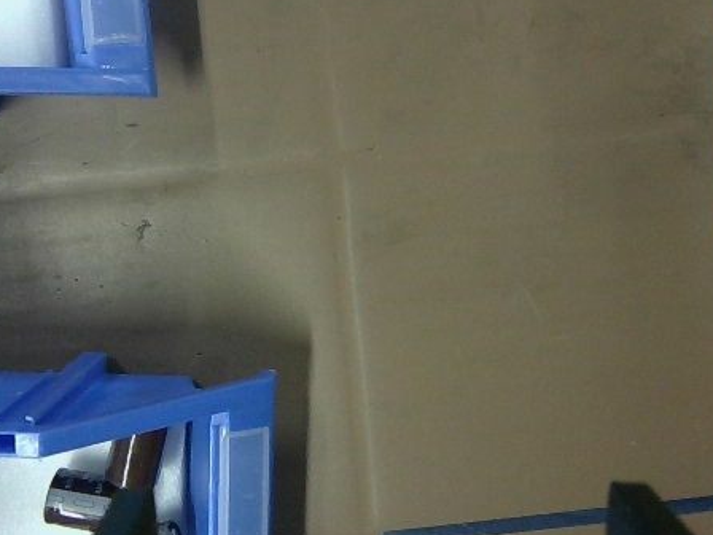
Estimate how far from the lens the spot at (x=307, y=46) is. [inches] about 16.6 inches
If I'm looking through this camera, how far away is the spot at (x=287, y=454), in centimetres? about 45.6 centimetres
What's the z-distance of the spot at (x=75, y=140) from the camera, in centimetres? about 42.1 centimetres
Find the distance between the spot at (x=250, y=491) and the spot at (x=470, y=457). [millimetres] about 145 millimetres
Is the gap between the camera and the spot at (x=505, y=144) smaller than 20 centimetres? no
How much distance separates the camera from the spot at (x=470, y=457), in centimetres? about 46.3 centimetres
